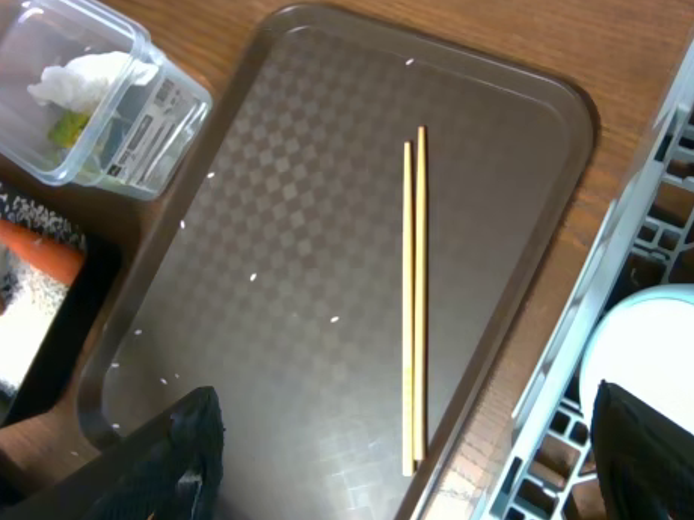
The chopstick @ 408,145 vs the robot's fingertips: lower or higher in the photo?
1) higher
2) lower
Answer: 1
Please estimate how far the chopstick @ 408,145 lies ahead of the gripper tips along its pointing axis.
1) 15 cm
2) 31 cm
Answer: 2
